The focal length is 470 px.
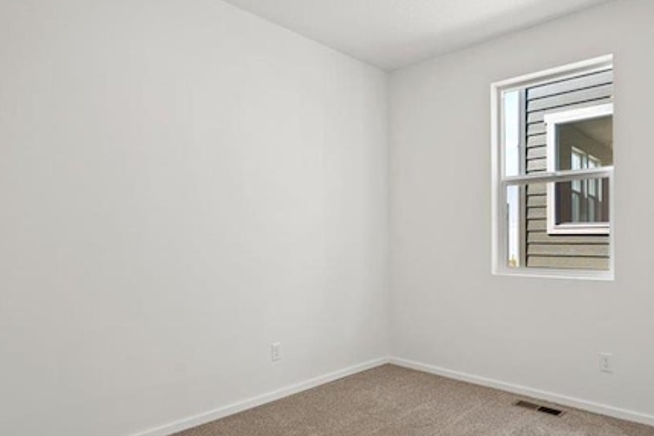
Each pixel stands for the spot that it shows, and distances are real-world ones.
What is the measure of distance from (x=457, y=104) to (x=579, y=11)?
110cm

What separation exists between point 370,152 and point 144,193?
204 centimetres

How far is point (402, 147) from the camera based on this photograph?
426 cm

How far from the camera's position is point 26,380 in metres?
2.46

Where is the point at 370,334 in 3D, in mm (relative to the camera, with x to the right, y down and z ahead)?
(405, 1048, 4162)

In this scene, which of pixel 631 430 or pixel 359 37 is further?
pixel 359 37

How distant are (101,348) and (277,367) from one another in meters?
1.21

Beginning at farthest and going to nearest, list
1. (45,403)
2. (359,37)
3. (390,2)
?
(359,37) > (390,2) > (45,403)

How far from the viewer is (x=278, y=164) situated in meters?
3.55

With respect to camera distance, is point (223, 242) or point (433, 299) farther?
point (433, 299)

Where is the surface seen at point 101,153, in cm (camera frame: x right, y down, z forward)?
(-119, -34, 274)

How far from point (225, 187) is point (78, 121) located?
0.89 m

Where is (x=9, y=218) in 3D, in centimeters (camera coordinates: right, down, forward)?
(-147, 1, 244)

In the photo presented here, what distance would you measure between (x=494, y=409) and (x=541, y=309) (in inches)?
30.7

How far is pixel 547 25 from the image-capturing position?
3223 millimetres

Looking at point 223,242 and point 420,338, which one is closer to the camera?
point 223,242

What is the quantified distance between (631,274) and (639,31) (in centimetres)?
153

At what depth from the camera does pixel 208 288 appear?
313 cm

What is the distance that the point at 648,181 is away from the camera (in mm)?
2673

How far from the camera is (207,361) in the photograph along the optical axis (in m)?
3.10

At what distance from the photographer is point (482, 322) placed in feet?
11.7

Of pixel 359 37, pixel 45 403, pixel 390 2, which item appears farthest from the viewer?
pixel 359 37

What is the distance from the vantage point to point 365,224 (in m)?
4.18
